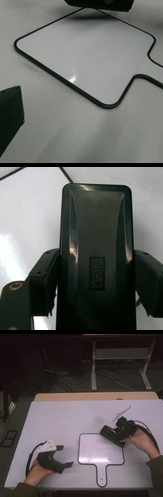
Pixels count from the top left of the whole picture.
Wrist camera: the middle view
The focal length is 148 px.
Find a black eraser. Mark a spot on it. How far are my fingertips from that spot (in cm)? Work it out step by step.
Where the fingertips would meet: pixel (91, 256), depth ≈ 11.2 cm
Black eraser: pixel (95, 255), depth ≈ 8.1 cm
Ahead = object depth − fingertip depth = 8.1 − 11.2 = -3.1 cm
Right of the fingertips ≈ 0.0 cm
Down from the fingertips ≈ -0.3 cm
Total distance = √(ahead² + right² + down²) = √((-3.1)² + 0.0² + (-0.3)²) = 3.1 cm
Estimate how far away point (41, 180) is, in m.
0.183
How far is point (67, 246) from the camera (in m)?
0.083
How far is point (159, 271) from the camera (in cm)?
6.5
